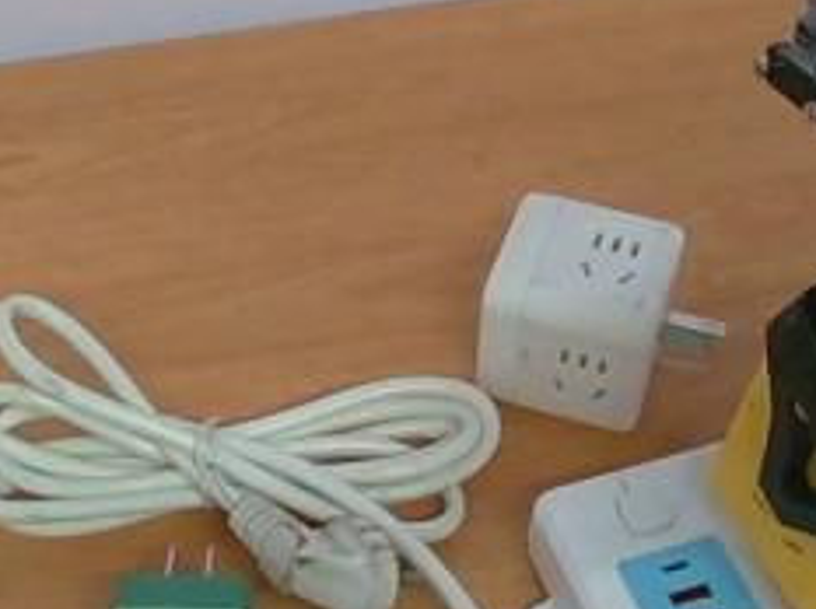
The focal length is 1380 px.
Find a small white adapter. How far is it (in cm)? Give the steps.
Location: (579, 327)
Opposite edges: (577, 417), (628, 213)
Size in pixels = √((628 − 577)² + (417 − 213)²) = 210 px
True size ≈ 7.1 cm
Distance from the camera = focal length × true size ÷ size in pixels = 1380 × 7.1 ÷ 210 = 46.7 cm
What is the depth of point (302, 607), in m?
0.434
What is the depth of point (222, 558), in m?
0.446
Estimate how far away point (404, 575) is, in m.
0.434
